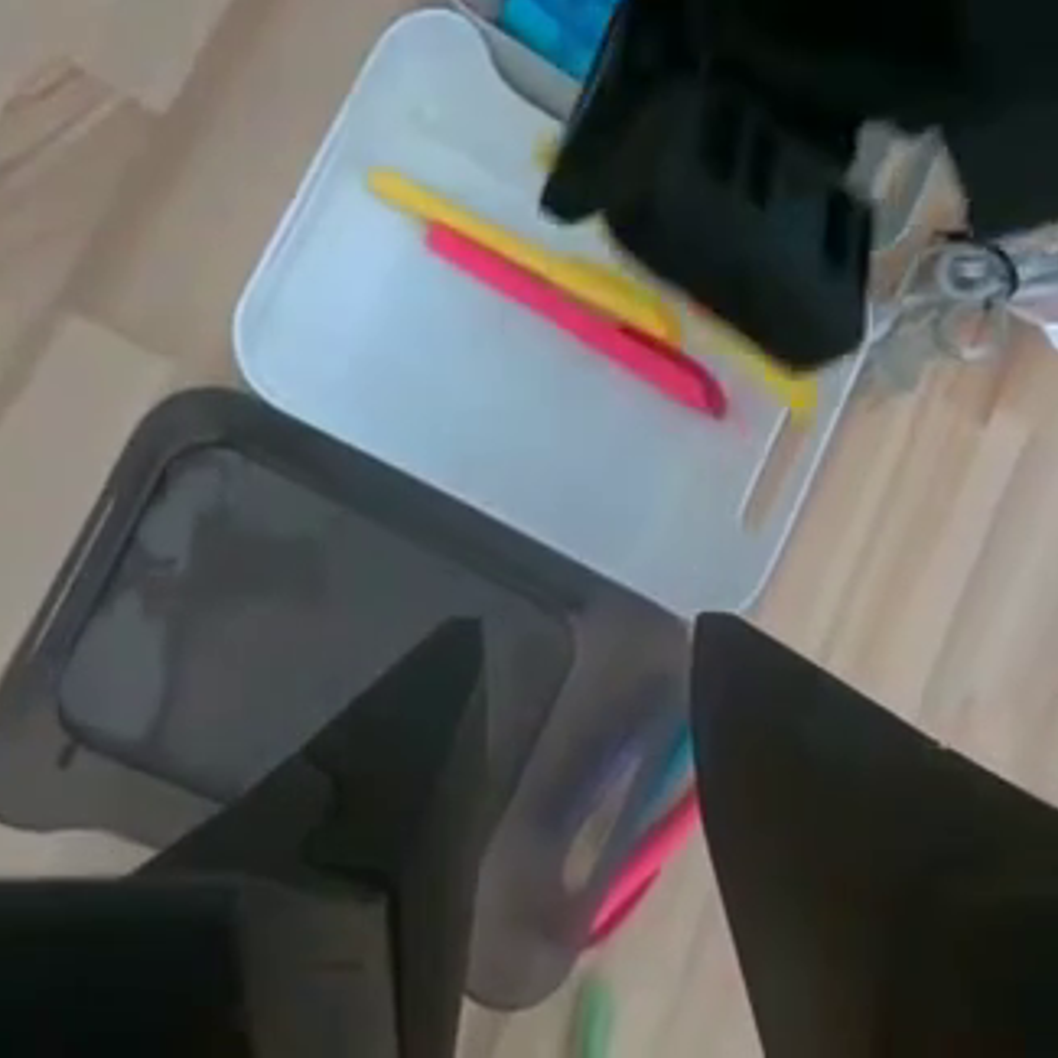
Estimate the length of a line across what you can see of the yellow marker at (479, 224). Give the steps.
Actual span ≈ 13.5 cm
Opposite edges: (371, 170), (679, 325)
Apparent span = √((679 - 371)² + (325 - 170)²) = 345 px
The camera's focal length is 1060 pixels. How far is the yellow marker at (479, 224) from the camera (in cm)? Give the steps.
Depth = focal length × actual span / apparent span = 1060 × 13.5 / 345 = 41.5 cm
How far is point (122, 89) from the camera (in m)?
0.38
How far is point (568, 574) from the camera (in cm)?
37.0
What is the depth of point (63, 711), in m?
0.37
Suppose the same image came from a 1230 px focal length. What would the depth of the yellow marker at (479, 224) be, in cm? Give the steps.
Depth = focal length × actual span / apparent span = 1230 × 13.5 / 345 = 48.1 cm
